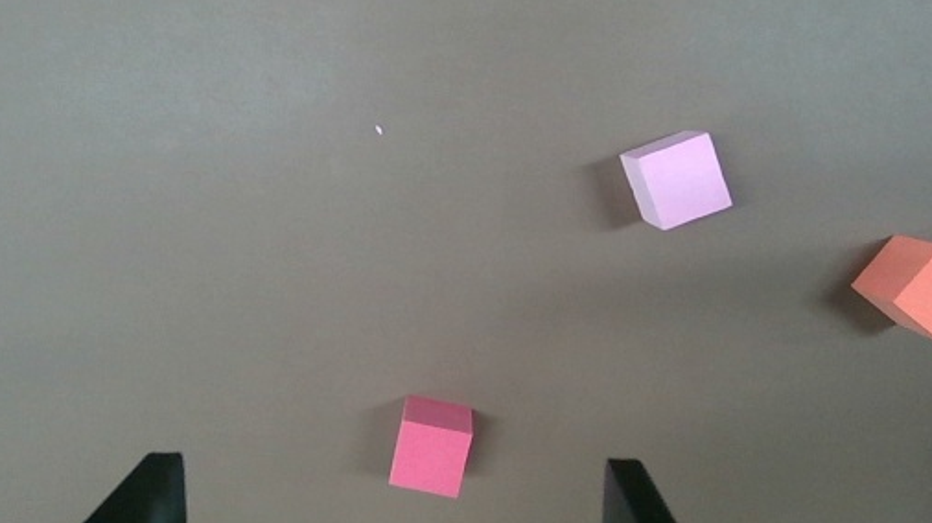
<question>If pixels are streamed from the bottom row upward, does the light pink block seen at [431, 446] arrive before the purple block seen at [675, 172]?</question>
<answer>yes</answer>
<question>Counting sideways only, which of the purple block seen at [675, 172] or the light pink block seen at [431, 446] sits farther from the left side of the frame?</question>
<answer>the purple block</answer>
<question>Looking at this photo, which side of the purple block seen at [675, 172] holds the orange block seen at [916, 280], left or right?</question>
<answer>right</answer>
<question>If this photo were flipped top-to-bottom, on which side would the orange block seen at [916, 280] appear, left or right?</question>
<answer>right</answer>
